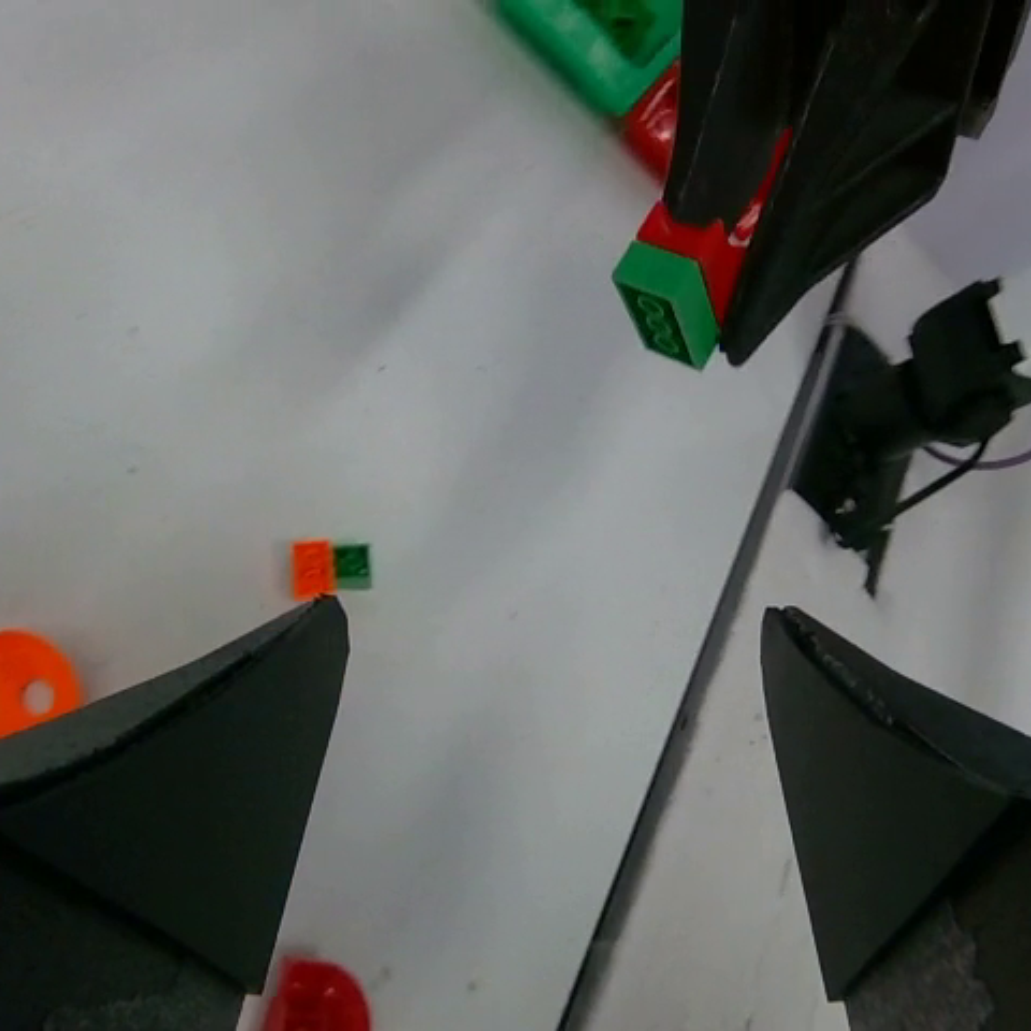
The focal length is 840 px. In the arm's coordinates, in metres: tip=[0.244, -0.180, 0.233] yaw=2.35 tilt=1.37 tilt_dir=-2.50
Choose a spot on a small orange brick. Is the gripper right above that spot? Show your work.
Small orange brick: pixel (312, 557)
Going straight down, the gripper lands at: (242, 775)
Gap right in the picture ≈ 0.008 m
Gap up in the picture ≈ 0.086 m
Picture right, in the arm's axes = (cos(yaw), sin(yaw)) = (cos(2.35), sin(2.35)) = (-0.703, 0.711)
Picture up, in the arm's axes = (-sin(yaw), cos(yaw)) = (-0.711, -0.703)
Move = gap right × picture right + gap up × picture up = 0.008 × (-0.703, 0.711) + 0.086 × (-0.711, -0.703) = (-0.067, -0.055) m
Target = tip + move = (0.244, -0.180) + (-0.067, -0.055) = (0.177, -0.235) m
Distance to move = √((-0.067)² + (-0.055)²) = 0.087 m
Lined up (within 0.02 m)? 0.087 ≥ 0.02, so no
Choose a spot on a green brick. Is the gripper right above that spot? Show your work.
Green brick: pixel (660, 284)
Going straight down, the gripper lands at: (242, 775)
Gap right in the picture ≈ 0.015 m
Gap up in the picture ≈ 0.074 m
Picture right, in the arm's axes = (cos(yaw), sin(yaw)) = (cos(2.35), sin(2.35)) = (-0.703, 0.711)
Picture up, in the arm's axes = (-sin(yaw), cos(yaw)) = (-0.711, -0.703)
Move = gap right × picture right + gap up × picture up = 0.015 × (-0.703, 0.711) + 0.074 × (-0.711, -0.703) = (-0.063, -0.041) m
Target = tip + move = (0.244, -0.180) + (-0.063, -0.041) = (0.181, -0.221) m
Distance to move = √((-0.063)² + (-0.041)²) = 0.075 m
Lined up (within 0.02 m)? 0.075 ≥ 0.02, so no
